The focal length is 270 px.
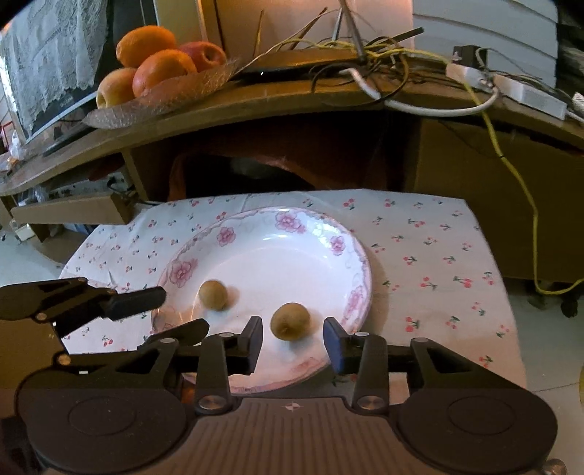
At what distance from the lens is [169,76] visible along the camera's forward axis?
0.233m

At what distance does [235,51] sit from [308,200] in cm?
40.6

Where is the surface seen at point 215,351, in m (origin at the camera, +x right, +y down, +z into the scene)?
(-0.025, 0.030, 0.081)

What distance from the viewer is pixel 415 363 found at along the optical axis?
0.239ft

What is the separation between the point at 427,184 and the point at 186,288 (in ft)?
0.973

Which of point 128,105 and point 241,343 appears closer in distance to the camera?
point 241,343

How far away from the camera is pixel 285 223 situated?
267mm

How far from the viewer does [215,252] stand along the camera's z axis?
264 mm

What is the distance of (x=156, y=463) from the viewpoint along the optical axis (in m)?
0.034

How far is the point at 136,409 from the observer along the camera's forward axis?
0.150 ft

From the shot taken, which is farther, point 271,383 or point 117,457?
point 271,383

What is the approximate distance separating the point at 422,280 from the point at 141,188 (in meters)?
0.412

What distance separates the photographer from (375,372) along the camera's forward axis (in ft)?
0.227

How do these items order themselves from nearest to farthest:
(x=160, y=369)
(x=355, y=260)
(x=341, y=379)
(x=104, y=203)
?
(x=160, y=369)
(x=341, y=379)
(x=355, y=260)
(x=104, y=203)

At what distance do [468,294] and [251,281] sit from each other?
19.7cm

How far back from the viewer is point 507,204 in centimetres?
26.7

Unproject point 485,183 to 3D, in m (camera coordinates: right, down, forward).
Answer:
(0.235, -0.090, 0.264)

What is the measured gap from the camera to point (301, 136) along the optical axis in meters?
0.363

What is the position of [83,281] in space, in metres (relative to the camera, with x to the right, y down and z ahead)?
(-0.148, 0.017, 0.147)

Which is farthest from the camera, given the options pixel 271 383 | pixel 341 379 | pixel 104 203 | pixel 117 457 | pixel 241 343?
pixel 104 203

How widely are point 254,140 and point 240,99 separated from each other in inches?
4.38

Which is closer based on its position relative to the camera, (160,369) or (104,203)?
(160,369)

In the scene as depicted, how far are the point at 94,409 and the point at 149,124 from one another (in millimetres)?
332
